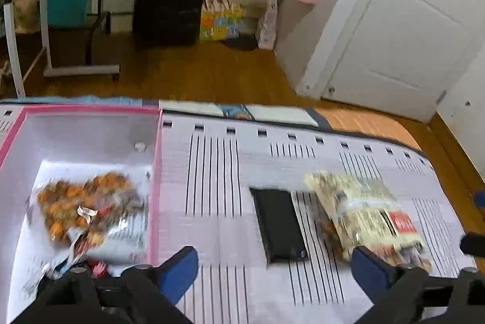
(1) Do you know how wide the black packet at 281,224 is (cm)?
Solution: Somewhere near 5.4 cm.
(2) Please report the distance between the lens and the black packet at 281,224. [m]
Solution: 0.381 m, roughly.
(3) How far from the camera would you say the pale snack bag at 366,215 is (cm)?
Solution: 35.4 cm or so.
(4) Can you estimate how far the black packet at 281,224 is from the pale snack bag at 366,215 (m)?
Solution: Straight line: 0.110 m.
